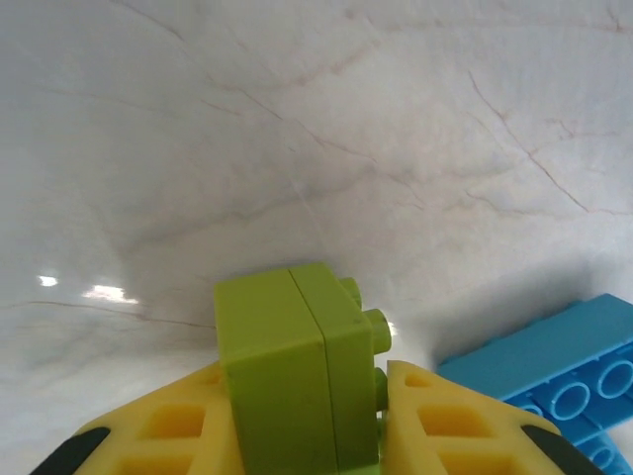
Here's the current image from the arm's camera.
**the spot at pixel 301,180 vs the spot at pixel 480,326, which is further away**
the spot at pixel 480,326

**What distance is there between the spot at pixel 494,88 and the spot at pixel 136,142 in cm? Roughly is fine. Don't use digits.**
nine centimetres

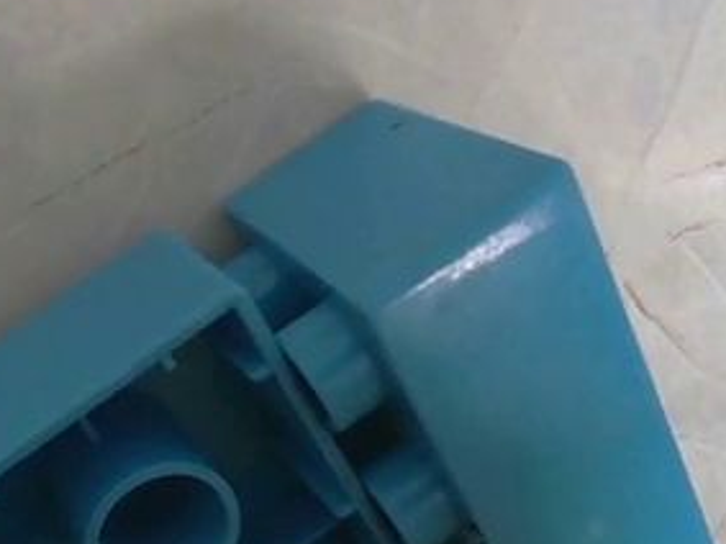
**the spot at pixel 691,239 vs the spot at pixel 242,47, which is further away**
the spot at pixel 691,239

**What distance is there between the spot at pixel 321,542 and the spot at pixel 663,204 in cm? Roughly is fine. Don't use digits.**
six centimetres

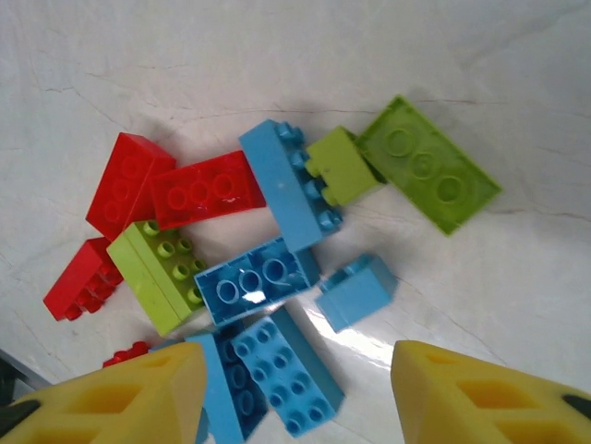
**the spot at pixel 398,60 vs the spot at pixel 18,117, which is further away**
the spot at pixel 18,117

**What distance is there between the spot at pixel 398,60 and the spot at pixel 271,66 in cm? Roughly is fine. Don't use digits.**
seven centimetres

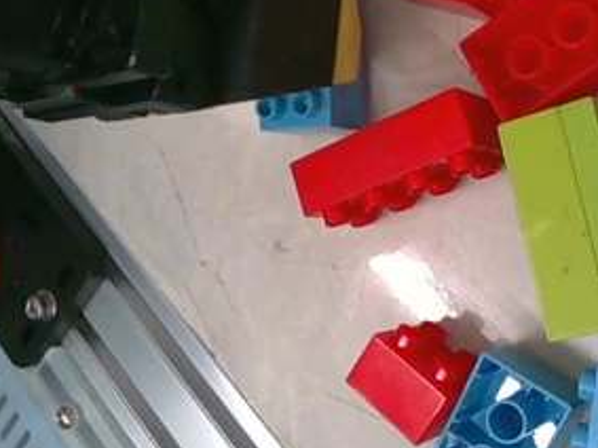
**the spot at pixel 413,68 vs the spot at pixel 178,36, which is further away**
the spot at pixel 413,68

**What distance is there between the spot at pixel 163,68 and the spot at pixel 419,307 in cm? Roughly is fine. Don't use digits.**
thirteen centimetres

